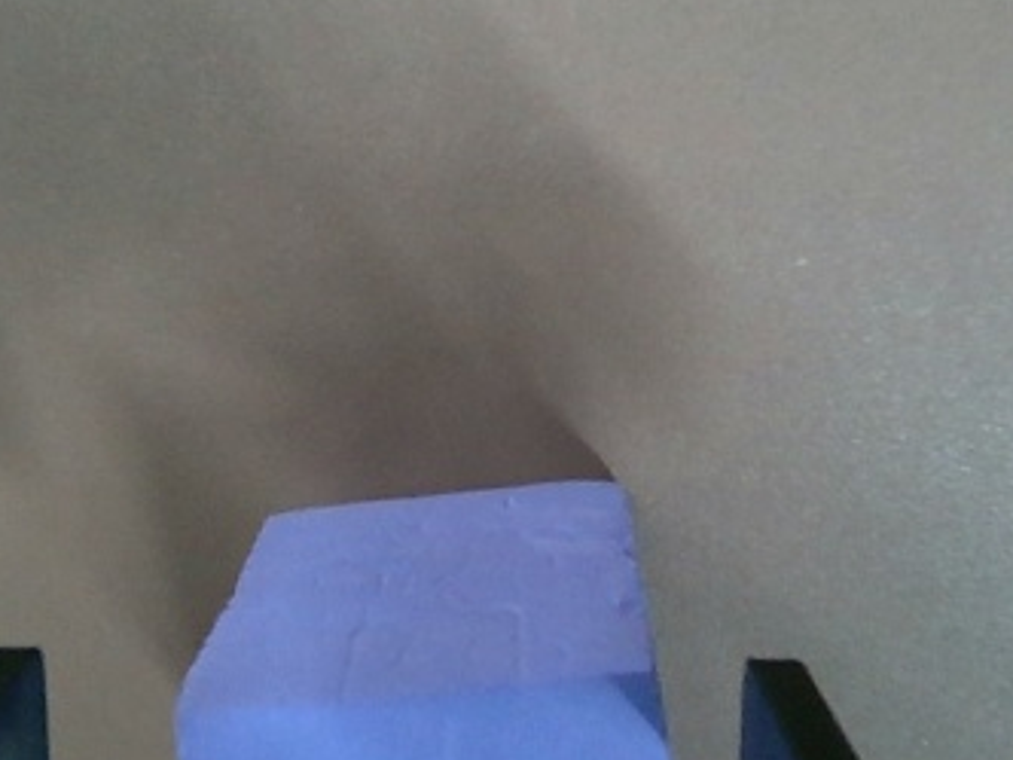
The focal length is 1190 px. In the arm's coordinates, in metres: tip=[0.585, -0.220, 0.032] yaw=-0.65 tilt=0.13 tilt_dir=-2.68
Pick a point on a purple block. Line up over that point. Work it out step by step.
Purple block: pixel (434, 749)
Spot straight below the gripper: (396, 716)
Offset right in the image ≈ 0.007 m
Offset up in the image ≈ 0.010 m, after correcting for the viewing angle (in raw pixels, the point is below the landing spot)
Image right, in the arm's axes = (cos(yaw), sin(yaw)) = (cos(-0.65), sin(-0.65)) = (0.796, -0.605)
Image up, in the arm's axes = (-sin(yaw), cos(yaw)) = (0.605, 0.796)
Move = offset right · image right + offset up · image up = 0.007 · (0.796, -0.605) + 0.010 · (0.605, 0.796) = (0.012, 0.004) m
New position = tip + move = (0.585, -0.220) + (0.012, 0.004) = (0.597, -0.216) m
Length of the move = √(0.012² + 0.004²) = 0.013 m
Lined up before the move (within 0.02 m)? 0.013 < 0.02, so yes
